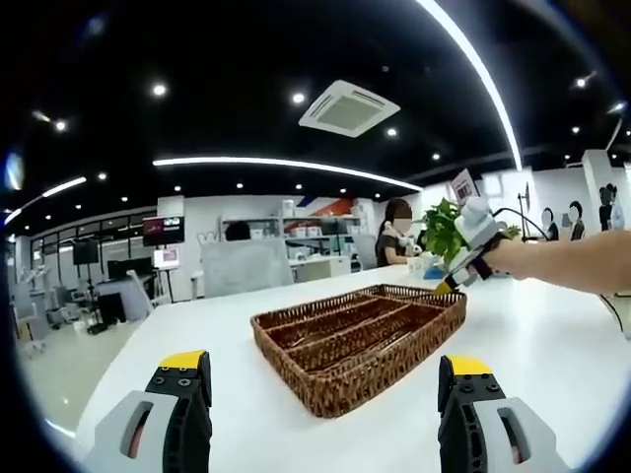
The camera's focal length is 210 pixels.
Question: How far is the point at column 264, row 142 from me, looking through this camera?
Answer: 2845mm

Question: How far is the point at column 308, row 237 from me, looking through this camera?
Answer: 4671mm

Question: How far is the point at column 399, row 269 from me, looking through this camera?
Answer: 1184mm

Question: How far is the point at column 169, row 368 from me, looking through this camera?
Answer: 68mm

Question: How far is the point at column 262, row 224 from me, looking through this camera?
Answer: 4799mm

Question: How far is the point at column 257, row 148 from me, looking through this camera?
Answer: 2981mm

